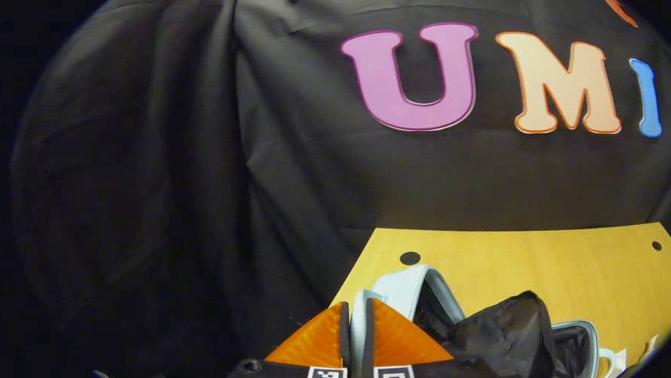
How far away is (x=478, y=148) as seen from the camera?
45.4 centimetres

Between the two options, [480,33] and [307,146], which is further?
[307,146]

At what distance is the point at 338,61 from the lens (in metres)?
0.479

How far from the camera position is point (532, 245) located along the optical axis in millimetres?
436

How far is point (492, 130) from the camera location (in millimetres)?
417

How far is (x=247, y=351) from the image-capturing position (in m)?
0.665

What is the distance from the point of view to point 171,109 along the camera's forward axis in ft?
1.605

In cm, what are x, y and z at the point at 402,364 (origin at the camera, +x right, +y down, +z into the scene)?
(2.4, 7.8, 6.8)

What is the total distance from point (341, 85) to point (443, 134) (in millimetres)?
261

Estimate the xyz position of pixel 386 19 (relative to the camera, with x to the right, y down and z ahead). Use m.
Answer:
(0.093, -0.408, 0.377)

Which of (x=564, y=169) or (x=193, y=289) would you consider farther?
(x=193, y=289)

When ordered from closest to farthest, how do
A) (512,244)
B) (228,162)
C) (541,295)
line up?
1. (541,295)
2. (512,244)
3. (228,162)

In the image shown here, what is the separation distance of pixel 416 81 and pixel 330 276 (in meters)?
0.771

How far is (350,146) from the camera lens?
0.580m

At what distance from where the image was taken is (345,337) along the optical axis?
9.4cm

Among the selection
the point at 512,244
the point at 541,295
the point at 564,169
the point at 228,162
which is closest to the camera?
the point at 541,295

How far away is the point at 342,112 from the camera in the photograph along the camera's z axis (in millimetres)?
539

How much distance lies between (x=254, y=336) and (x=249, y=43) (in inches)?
43.23

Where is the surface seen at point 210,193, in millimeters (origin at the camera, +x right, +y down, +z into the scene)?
(-371, 10, 642)

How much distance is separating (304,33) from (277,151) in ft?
1.250

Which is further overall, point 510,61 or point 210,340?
point 210,340

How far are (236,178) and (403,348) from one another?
71.3 cm

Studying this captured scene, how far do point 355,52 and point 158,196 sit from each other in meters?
0.619
